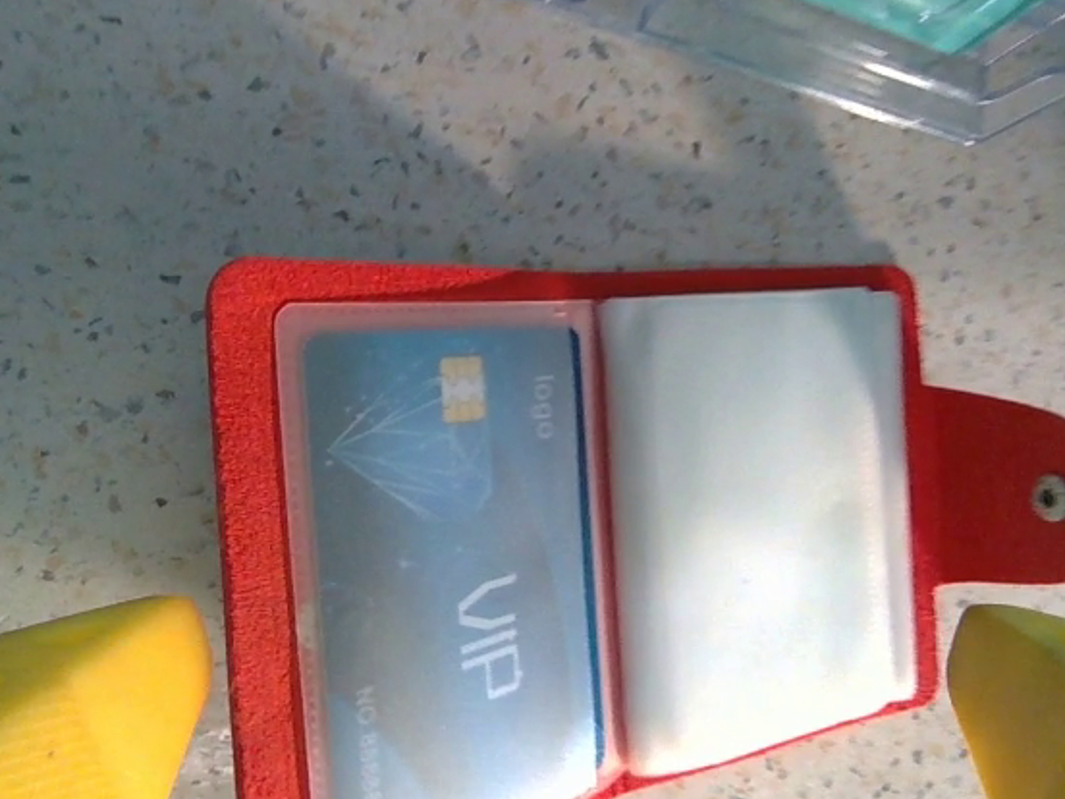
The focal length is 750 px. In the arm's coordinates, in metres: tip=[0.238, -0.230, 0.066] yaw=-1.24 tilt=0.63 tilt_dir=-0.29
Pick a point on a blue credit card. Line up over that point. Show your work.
Blue credit card: pixel (440, 545)
Going straight down, the gripper lands at: (490, 572)
Offset right in the picture ~ -0.009 m
Offset up in the picture ~ 0.005 m
Picture right, in the arm's axes = (cos(yaw), sin(yaw)) = (cos(-1.24), sin(-1.24)) = (0.325, -0.946)
Picture up, in the arm's axes = (-sin(yaw), cos(yaw)) = (0.946, 0.325)
Move = offset right * picture right + offset up * picture up = -0.009 * (0.325, -0.946) + 0.005 * (0.946, 0.325) = (0.002, 0.010) m
Goal = tip + move = (0.238, -0.230) + (0.002, 0.010) = (0.240, -0.220) m
Length of the move = sqrt(0.002**2 + 0.010**2) = 0.010 m
Already lined up (within 0.02 m)? 0.010 < 0.02, so yes
